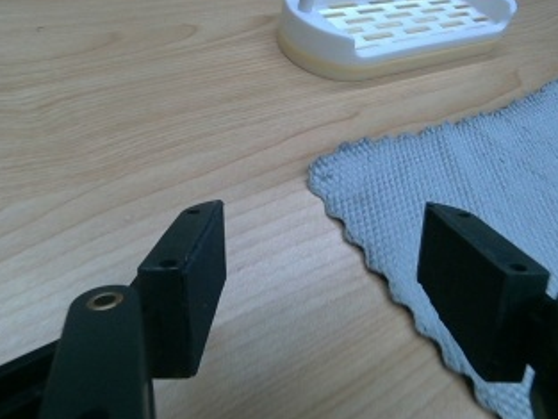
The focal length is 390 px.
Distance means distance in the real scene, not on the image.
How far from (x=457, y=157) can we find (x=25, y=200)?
181mm

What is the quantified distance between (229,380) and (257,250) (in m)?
0.044

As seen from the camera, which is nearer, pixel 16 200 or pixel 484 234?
pixel 484 234

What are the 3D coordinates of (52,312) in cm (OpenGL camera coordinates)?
(-6.7, -3.1, -11.5)

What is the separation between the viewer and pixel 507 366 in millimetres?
71

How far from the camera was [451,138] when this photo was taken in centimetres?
18.9

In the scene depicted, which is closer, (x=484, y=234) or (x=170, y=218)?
(x=484, y=234)

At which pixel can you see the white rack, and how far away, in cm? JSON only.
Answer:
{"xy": [396, 31], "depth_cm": 22.3}

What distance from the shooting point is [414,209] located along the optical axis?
0.518 ft

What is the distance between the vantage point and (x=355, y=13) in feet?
0.746

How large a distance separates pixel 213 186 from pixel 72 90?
3.13 inches

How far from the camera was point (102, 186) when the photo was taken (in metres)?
0.142

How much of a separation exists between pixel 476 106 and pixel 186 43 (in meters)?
0.163

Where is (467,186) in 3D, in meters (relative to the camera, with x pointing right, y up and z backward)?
(0.085, 0.010, -0.172)

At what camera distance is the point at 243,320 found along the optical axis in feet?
0.403

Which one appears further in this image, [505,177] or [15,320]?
[505,177]

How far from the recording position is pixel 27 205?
133 mm

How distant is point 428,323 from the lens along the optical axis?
0.131 metres
